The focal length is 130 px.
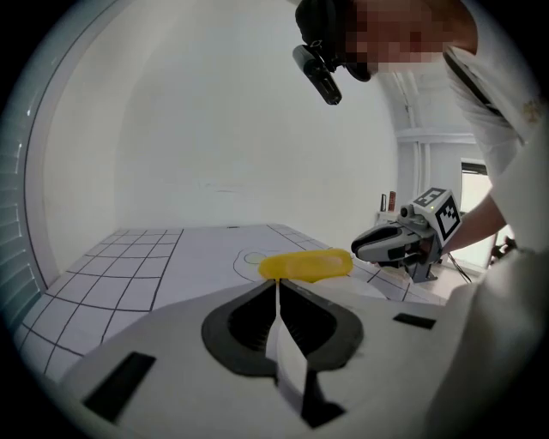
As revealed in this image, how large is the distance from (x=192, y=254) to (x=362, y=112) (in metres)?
1.349

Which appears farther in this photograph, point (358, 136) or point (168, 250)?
point (358, 136)

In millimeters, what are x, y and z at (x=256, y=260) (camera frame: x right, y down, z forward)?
(-41, 84, 250)

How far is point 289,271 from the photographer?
0.580 feet

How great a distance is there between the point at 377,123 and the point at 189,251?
1708 mm

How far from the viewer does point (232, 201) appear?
0.434m

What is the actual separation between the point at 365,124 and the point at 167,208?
1.363 metres

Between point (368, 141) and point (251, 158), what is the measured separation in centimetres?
101.4

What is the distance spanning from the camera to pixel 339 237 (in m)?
0.820

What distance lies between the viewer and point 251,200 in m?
0.470

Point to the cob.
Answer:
(306, 265)

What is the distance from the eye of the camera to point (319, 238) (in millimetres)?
713

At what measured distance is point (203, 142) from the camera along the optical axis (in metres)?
0.343

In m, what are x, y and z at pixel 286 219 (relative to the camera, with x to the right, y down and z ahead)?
(0.047, 0.003, 0.568)

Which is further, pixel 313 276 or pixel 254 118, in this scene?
pixel 254 118

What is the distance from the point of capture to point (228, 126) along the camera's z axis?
0.368m

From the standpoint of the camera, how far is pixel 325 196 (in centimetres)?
66.6

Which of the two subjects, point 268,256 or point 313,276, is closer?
point 313,276
